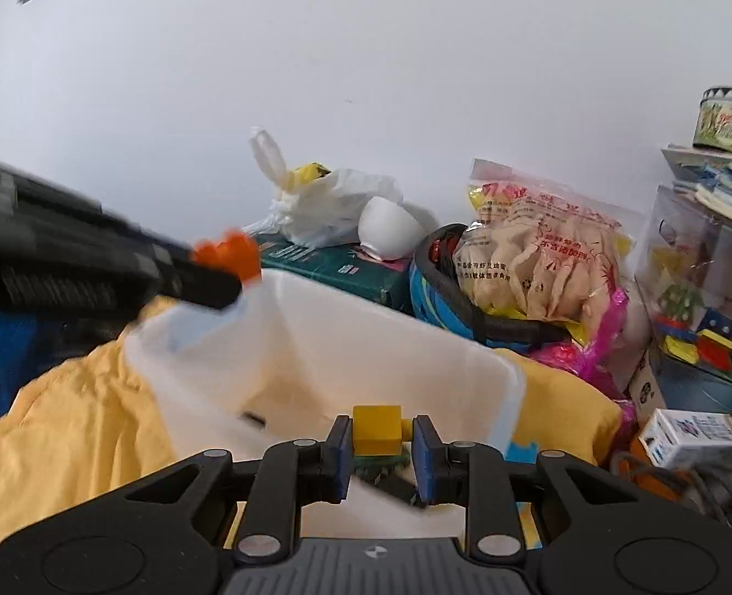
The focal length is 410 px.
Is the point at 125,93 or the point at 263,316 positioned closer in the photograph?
the point at 263,316

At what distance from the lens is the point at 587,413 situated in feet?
0.975

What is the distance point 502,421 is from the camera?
242mm

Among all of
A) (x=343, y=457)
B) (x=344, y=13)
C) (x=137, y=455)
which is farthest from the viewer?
(x=344, y=13)

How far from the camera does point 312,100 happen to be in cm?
62.8

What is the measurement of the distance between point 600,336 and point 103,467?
1.696 ft

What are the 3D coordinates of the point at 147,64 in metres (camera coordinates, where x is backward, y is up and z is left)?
(-0.685, 0.512, 0.473)

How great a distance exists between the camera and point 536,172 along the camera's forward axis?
0.552 metres

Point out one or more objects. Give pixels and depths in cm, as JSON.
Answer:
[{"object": "yellow cloth", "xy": [47, 429], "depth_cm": 30.4}, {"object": "white bowl", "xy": [389, 231], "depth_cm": 55.7}, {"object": "yellow building block", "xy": [376, 429], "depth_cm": 13.3}, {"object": "translucent white bin", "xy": [332, 347], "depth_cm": 38.1}]

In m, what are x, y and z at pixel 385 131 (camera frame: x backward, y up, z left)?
(-0.610, 0.264, -0.029)

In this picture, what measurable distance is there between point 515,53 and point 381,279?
389 millimetres

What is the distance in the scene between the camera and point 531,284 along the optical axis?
441 mm

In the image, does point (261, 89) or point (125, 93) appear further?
point (125, 93)

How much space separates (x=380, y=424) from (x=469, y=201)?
534 mm

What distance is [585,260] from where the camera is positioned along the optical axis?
0.420 metres

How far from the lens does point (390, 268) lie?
56.3cm

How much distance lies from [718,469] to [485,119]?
1.747 ft

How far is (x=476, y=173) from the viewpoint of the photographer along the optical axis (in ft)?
1.911
